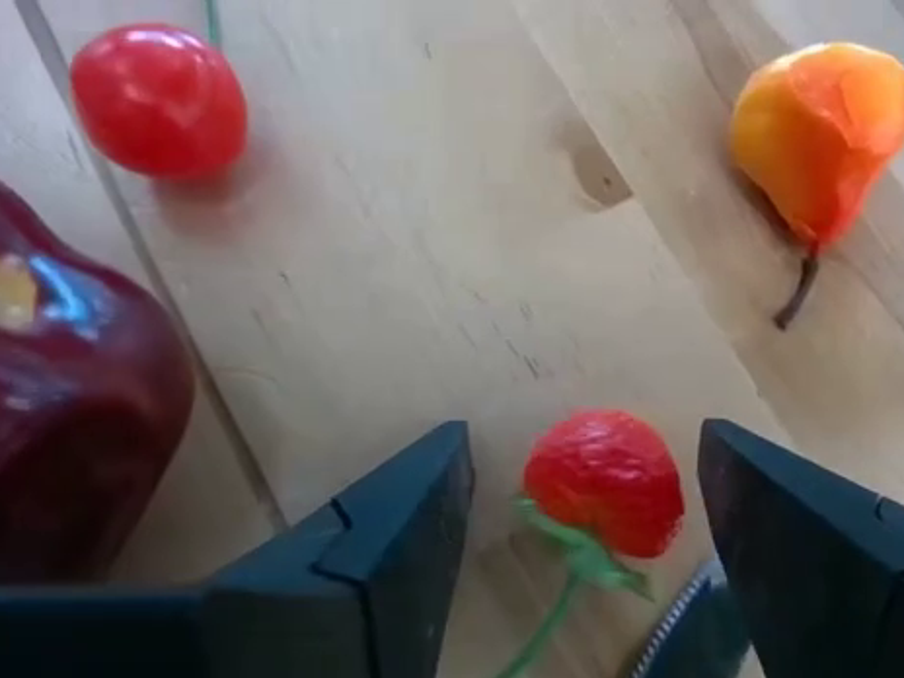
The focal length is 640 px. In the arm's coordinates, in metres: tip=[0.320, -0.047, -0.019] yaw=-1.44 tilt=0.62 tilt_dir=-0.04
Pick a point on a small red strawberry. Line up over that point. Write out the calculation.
Small red strawberry: pixel (602, 480)
Where the gripper would land: (598, 458)
Gap right in the picture: about -0.003 m
Gap up in the picture: about -0.004 m
Picture right, in the arm's axes = (cos(yaw), sin(yaw)) = (cos(-1.44), sin(-1.44)) = (0.130, -0.991)
Picture up, in the arm's axes = (-sin(yaw), cos(yaw)) = (0.991, 0.130)
Move = gap right * picture right + gap up * picture up = -0.003 * (0.130, -0.991) + (-0.004) * (0.991, 0.130) = (-0.004, 0.002) m
New position = tip + move = (0.320, -0.047) + (-0.004, 0.002) = (0.316, -0.045) m
Length of the move = sqrt((-0.004)^2 + 0.002^2) = 0.004 m
Lined up to begin with (within 0.02 m)? 0.004 < 0.02, so yes
